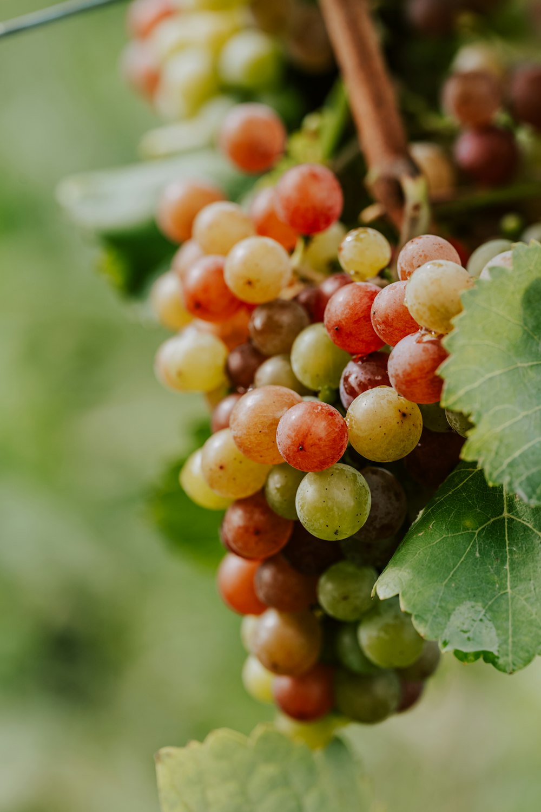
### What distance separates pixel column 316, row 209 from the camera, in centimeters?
The depth is 23.3 cm.

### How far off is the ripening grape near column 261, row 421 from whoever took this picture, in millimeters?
About 204 mm from the camera.

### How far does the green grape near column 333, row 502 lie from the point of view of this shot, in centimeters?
The green grape near column 333, row 502 sits about 19.7 cm away.

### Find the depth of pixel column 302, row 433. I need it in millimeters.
It's roughly 193 mm from the lens.

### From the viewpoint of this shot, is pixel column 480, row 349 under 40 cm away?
yep

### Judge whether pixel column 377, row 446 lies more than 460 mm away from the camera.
nope

